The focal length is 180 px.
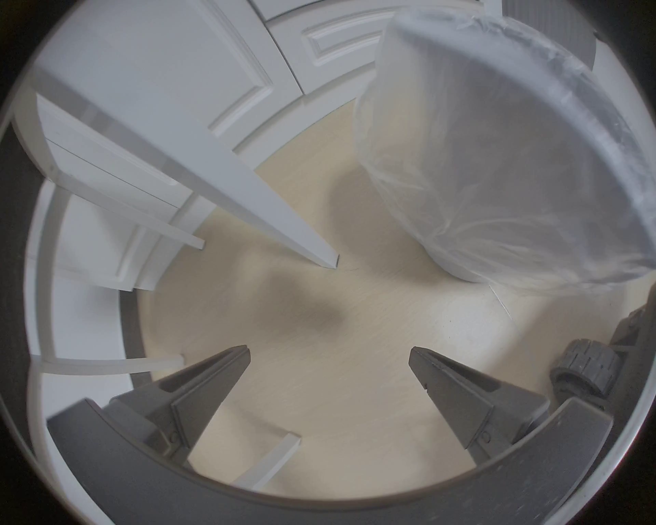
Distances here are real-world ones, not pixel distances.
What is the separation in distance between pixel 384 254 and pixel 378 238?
28mm

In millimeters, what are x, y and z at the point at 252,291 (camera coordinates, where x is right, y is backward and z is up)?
(-144, -324, -55)

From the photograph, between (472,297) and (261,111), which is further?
(261,111)

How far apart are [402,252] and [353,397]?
233 mm

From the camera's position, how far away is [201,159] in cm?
6.8

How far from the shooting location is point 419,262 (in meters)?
0.24

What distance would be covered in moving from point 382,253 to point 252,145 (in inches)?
14.99

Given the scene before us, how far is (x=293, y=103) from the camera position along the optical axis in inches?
12.17

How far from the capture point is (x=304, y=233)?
0.17m

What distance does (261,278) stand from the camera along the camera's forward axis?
12.71 inches

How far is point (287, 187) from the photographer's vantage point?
0.35 meters

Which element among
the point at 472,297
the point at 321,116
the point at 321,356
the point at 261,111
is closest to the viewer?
the point at 472,297

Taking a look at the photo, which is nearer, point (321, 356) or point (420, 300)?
point (420, 300)

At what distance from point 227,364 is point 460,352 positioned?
0.894 ft

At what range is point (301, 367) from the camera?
262 mm

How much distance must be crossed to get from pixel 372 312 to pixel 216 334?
338mm

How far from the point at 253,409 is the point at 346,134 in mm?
608

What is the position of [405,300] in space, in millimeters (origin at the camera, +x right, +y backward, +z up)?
(110, -235, -52)

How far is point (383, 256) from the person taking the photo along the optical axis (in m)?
0.26

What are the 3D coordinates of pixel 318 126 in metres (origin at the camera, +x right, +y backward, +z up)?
(-0.022, -0.374, 0.342)

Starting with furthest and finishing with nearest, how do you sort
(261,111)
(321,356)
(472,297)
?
(261,111) → (321,356) → (472,297)

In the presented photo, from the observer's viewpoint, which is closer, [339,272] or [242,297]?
[339,272]

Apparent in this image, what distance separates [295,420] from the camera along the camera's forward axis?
0.799 ft
